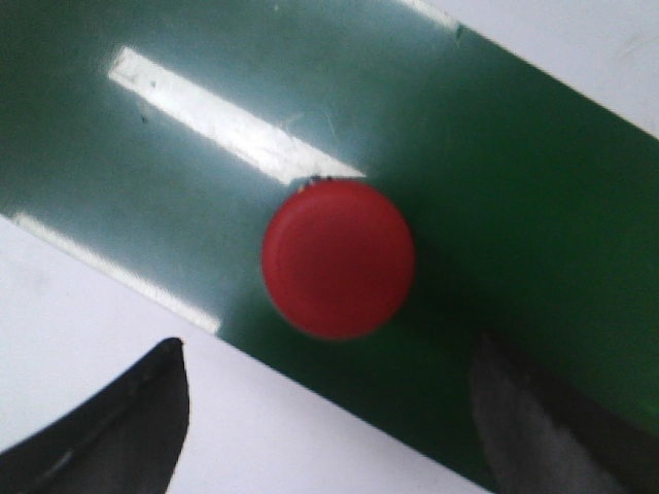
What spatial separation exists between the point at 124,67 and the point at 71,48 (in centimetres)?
2.2

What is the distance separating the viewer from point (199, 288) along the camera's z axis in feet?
0.648

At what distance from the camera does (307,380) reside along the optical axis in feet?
0.651

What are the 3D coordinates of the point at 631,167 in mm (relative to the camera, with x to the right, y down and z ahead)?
(112, -25, 188)

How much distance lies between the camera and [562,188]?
0.189m

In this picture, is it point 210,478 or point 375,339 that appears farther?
point 210,478

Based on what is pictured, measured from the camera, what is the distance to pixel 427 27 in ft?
0.615

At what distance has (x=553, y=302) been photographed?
193mm

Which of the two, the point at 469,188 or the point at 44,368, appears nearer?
the point at 469,188

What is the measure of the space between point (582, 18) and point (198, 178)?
19.3 centimetres

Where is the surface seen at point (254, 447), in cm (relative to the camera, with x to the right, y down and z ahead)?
(-3.8, 11.4, 27.3)

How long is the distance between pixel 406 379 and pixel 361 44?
0.421 ft

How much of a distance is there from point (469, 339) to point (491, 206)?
0.168 ft

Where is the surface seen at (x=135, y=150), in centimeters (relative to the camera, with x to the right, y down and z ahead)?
(-7.4, -3.3, 19.7)

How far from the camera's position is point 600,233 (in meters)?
0.190

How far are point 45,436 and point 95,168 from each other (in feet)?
0.470

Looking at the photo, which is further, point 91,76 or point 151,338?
point 151,338

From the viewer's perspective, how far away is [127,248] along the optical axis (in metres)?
0.199

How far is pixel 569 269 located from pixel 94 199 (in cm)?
18.4

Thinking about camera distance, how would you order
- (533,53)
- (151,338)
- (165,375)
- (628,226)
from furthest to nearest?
(151,338) → (533,53) → (628,226) → (165,375)

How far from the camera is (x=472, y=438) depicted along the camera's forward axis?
7.78 inches

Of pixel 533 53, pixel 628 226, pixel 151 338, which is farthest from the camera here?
pixel 151 338

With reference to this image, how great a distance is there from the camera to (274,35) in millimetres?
191
